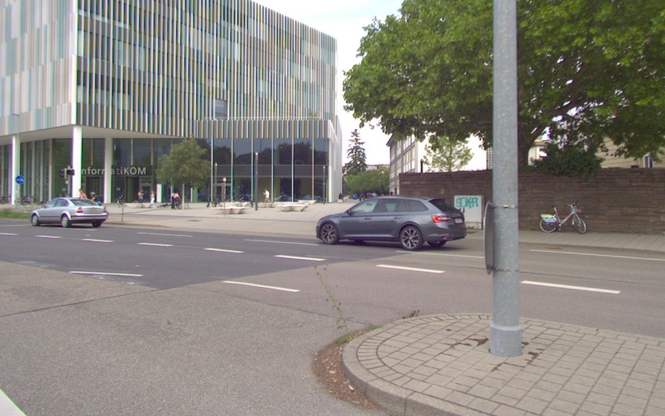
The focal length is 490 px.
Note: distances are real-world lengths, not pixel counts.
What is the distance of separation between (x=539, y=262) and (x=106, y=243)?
12905 mm

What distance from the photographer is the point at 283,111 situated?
240 feet

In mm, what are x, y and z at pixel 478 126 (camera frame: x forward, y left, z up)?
(21899, -6670, 3588)

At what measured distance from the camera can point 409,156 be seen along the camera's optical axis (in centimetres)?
6134

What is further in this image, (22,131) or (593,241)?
(22,131)

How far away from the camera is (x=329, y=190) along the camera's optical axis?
60377 millimetres

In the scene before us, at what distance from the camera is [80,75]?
48.9 m

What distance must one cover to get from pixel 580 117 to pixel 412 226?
10978mm

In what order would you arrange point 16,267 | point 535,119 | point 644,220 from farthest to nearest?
point 535,119, point 644,220, point 16,267

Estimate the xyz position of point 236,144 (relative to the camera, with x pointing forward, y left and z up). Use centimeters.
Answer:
(6024, 1191, 768)

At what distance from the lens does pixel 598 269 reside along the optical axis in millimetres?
9761

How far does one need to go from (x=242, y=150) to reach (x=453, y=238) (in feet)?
164

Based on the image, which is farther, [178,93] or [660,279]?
[178,93]

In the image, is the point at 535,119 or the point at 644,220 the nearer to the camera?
the point at 644,220

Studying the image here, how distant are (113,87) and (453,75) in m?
47.0

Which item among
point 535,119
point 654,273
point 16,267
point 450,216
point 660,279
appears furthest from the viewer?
point 535,119

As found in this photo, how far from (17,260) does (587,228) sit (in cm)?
1735

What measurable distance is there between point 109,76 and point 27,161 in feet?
78.0

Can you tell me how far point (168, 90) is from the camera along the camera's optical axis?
2248 inches

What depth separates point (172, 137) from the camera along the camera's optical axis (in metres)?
57.7

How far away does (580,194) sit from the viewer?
18.0m

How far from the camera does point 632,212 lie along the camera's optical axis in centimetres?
1713

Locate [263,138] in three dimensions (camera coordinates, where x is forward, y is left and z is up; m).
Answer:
(59.86, 8.48, 8.34)
